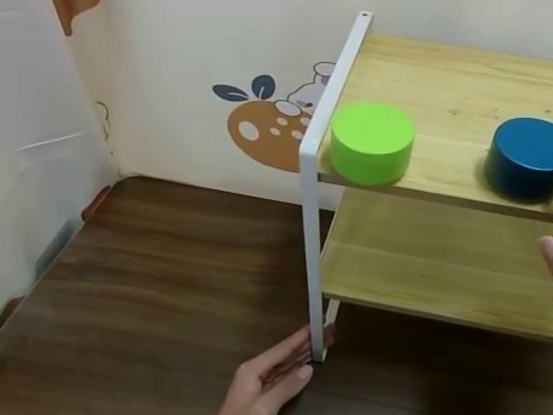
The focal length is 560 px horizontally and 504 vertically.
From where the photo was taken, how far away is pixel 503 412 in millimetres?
576

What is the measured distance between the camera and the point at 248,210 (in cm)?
77.2

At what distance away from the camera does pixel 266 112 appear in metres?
0.62

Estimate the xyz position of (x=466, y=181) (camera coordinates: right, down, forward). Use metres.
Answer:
(0.129, -0.019, 0.369)

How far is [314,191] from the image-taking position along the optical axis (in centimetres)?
38.7

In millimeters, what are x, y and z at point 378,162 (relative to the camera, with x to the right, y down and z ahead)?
(66, -32, 361)

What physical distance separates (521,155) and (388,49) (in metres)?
0.19

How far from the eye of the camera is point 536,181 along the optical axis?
1.091 feet

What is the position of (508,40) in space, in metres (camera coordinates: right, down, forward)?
(0.210, -0.168, 0.475)

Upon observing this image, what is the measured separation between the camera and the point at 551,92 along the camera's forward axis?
42.6 cm

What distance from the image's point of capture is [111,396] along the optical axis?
0.63 m

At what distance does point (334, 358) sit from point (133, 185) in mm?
383

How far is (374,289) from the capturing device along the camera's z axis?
0.50m

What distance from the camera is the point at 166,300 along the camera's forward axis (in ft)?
2.26
